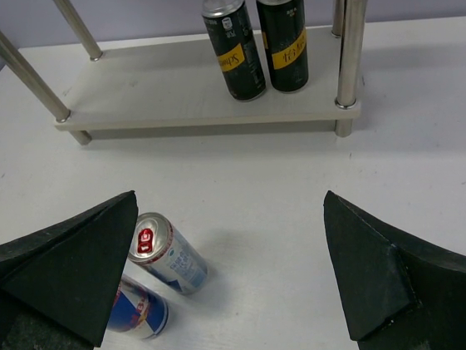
Distance, please: fingertips to the blue-silver can at <139, 313>. -> ~250 mm
Would moving the gripper 140 mm in its pointing direction leave it still before the dark can at <225, 12>? Answer yes or no. -> yes
how far is the dark can at <225, 12> off the gripper centerline, left or right? -> 14 mm left
